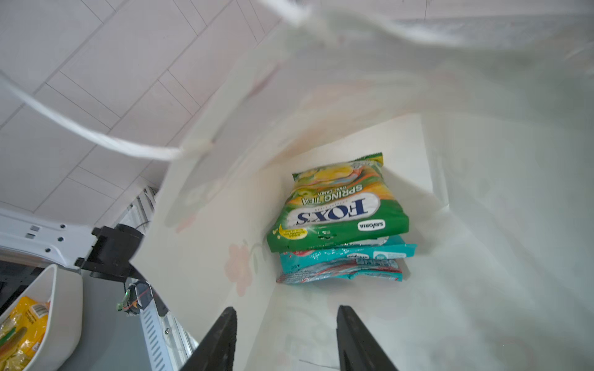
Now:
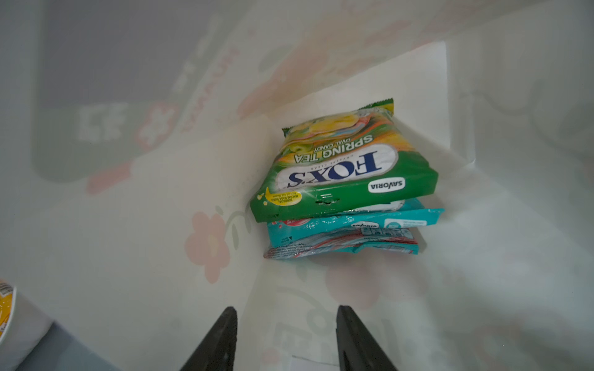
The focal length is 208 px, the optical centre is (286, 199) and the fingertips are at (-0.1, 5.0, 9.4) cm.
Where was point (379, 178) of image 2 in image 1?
[366, 219]
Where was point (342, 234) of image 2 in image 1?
[340, 263]
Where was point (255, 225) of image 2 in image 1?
[269, 255]
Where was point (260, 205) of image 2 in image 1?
[274, 239]
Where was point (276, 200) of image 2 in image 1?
[287, 234]
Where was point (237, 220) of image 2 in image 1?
[257, 250]
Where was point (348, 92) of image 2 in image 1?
[346, 147]
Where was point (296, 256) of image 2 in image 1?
[303, 281]
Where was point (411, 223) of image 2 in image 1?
[394, 255]
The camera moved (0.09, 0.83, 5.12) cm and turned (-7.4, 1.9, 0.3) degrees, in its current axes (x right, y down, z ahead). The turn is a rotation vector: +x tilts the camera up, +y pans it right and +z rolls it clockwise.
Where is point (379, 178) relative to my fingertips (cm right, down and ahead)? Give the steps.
In image 1: (366, 219)
Lens distortion: small
With the camera's turn undone = (366, 219) rotated by (7.4, -1.9, -0.3) degrees = (358, 192)
Disparity in x = 358 − 379 = -21 px
Pixels from centre = 358 − 286 = 72 px
Depth = (focal length × move right − pixels from centre × move ahead) ÷ disparity = (208 × 0.09 − 72 × 5.12) ÷ (-21) = (18.72 − 368.64) ÷ (-21) = -349.92 ÷ (-21) = 16.7 cm
Right of the camera = (x − centre x) × depth ÷ focal length = (379 − 286) × 16.7 ÷ 208 = 7.5 cm
Down from the camera = (y − centre y) × depth ÷ focal length = (178 − 199) × 16.7 ÷ 208 = -1.7 cm
From the fingertips = (right, down, depth) − fingertips = (7.5, -1.7, 16.7) − (-0.1, 5.0, 9.4) = (7.6, -6.7, 7.3) cm
Between the fingers? no
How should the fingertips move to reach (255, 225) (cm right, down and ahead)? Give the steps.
In image 1: (269, 255)
Lens distortion: small
With the camera's turn undone = (269, 255) rotated by (7.4, -1.9, -0.3) degrees = (263, 227)
Disparity in x = 263 − 255 = 8 px, too small to triangulate
Depth by eye ≈ 20.1 cm
Right of the camera ≈ -3.0 cm
Down from the camera ≈ 2.3 cm
From the fingertips = (right, down, depth) − fingertips = (-3.0, 2.3, 20.1) − (-0.1, 5.0, 9.4) = (-2.9, -2.7, 10.7) cm
Between the fingers? no
